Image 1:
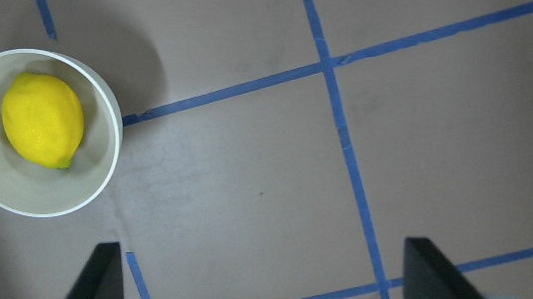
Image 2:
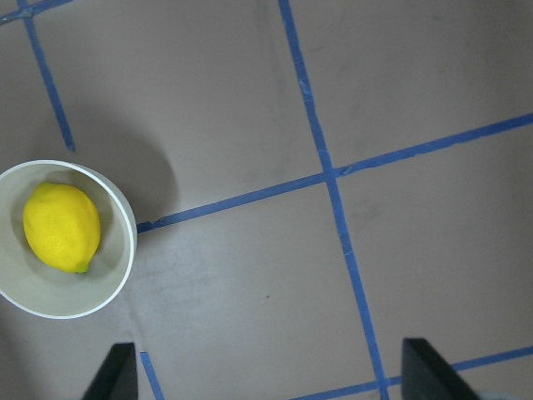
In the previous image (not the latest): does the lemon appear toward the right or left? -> left
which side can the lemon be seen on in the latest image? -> left
